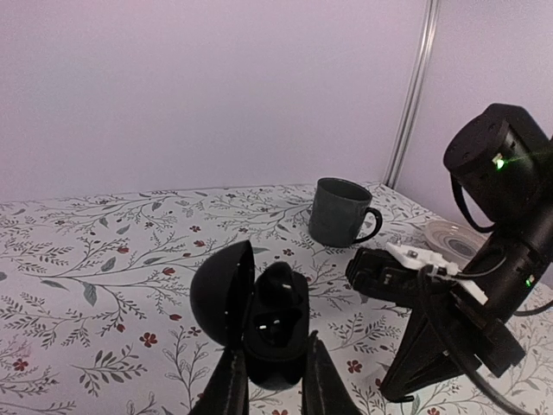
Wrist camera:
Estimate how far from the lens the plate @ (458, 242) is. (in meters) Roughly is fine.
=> roughly 0.54 meters
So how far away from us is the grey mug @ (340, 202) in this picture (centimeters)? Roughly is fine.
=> roughly 42 centimeters
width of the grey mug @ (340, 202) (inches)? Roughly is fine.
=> roughly 4 inches
